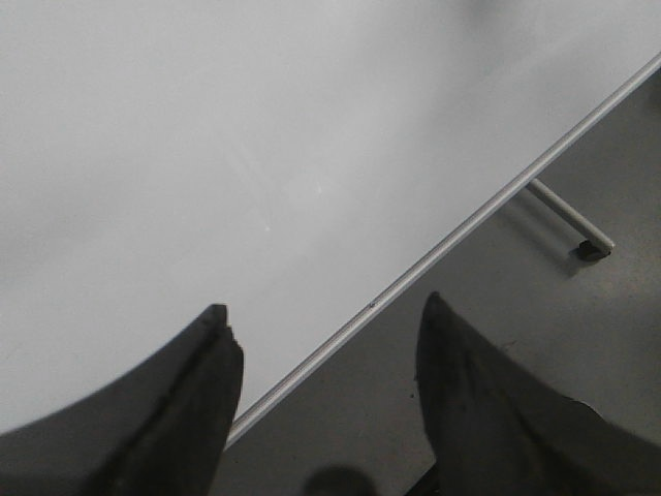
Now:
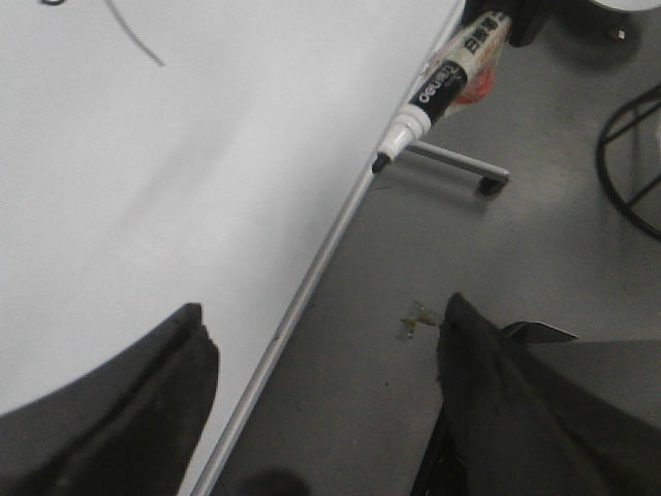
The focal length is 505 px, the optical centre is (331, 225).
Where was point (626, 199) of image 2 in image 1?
out of view
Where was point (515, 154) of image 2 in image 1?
[627, 231]
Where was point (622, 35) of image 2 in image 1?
out of view
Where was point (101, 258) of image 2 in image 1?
[270, 168]
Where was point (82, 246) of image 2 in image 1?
[261, 150]
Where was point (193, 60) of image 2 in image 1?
[417, 19]
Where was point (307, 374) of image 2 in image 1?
[340, 353]
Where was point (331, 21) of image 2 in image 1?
[546, 29]
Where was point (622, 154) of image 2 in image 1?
out of view
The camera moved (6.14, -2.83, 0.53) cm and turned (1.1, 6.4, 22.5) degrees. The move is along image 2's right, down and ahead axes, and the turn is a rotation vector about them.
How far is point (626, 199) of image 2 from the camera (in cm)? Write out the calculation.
Same point in image 1: out of view, so can't triangulate
Estimated depth ~ 125.1 cm
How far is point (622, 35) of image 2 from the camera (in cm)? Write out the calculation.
Same point in image 1: out of view, so can't triangulate
Estimated depth ~ 146.6 cm
